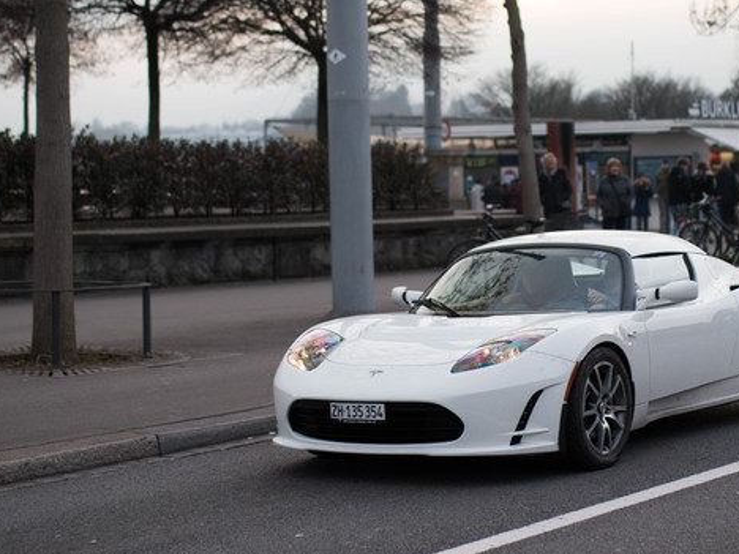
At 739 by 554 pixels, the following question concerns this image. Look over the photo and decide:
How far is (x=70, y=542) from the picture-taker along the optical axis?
6.12m

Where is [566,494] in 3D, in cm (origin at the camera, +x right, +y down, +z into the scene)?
(99, 110, 667)

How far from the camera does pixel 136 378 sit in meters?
10.7

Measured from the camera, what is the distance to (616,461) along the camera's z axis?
7426 mm

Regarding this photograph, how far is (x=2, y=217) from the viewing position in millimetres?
18471

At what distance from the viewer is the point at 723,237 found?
2174cm

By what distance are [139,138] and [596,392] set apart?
13845mm

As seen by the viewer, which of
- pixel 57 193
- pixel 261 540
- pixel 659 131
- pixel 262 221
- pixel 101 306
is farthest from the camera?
pixel 659 131

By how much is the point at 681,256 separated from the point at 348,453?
2.87 metres

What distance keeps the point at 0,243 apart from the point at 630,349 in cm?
1114

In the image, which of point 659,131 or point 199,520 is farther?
point 659,131

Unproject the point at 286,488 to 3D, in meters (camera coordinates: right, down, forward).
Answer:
(-0.44, 1.13, 7.14)

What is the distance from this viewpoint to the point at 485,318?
772 centimetres

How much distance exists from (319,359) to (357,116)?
6902mm

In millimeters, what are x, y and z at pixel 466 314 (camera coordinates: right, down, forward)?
(581, 227, 7946)

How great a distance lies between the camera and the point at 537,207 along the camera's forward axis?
19143 millimetres

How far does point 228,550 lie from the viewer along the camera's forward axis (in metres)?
5.81

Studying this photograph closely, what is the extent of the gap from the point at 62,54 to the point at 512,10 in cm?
860

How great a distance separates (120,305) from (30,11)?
1317 centimetres

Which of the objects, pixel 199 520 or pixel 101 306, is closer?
pixel 199 520

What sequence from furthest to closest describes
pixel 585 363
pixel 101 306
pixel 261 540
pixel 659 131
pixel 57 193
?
pixel 659 131 → pixel 101 306 → pixel 57 193 → pixel 585 363 → pixel 261 540

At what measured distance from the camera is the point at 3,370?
1117 centimetres
